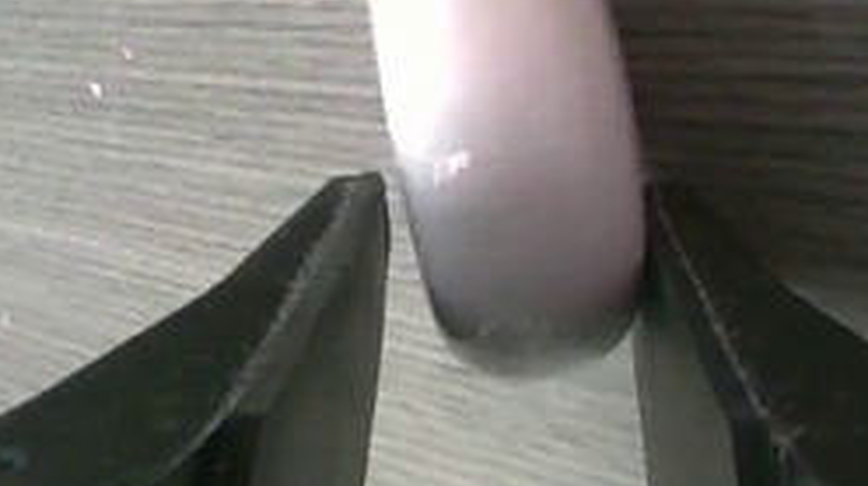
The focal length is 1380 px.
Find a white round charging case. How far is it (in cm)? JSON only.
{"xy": [495, 64], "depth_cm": 11.5}
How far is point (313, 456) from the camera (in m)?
0.106
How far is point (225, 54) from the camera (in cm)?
19.2
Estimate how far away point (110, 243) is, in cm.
22.1
